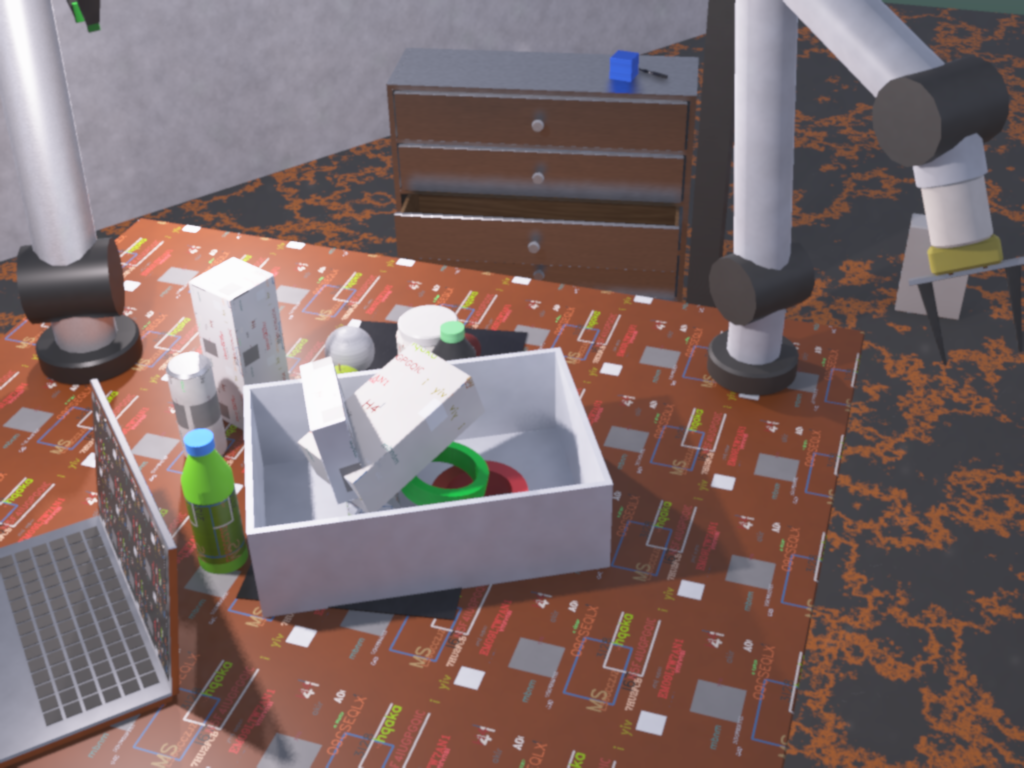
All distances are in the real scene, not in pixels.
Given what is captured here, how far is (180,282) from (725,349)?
32.49 inches

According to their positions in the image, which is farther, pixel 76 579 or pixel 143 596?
pixel 76 579

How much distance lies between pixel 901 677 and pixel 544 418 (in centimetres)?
120.5

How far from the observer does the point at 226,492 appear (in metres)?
1.338

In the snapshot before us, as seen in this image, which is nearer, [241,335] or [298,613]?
[298,613]

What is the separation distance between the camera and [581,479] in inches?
57.31

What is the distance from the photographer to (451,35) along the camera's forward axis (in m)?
4.381

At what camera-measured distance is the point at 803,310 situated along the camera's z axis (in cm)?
345.5

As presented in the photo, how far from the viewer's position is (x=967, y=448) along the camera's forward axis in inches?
116.52

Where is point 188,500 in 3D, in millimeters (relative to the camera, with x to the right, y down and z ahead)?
(-344, 124, 1338)

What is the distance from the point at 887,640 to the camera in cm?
248.2

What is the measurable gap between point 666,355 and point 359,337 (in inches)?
16.45

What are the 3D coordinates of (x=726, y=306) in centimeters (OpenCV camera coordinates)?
(27.4, -9.9, 160.2)

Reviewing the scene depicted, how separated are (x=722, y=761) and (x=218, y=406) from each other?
732 mm

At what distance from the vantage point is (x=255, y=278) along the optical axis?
1512mm

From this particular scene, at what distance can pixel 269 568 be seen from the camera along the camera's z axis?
1300 millimetres

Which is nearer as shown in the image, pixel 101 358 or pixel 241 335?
pixel 241 335

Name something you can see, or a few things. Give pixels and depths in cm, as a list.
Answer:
- can (195, 397): 148.8 cm
- laptop (89, 611): 133.4 cm
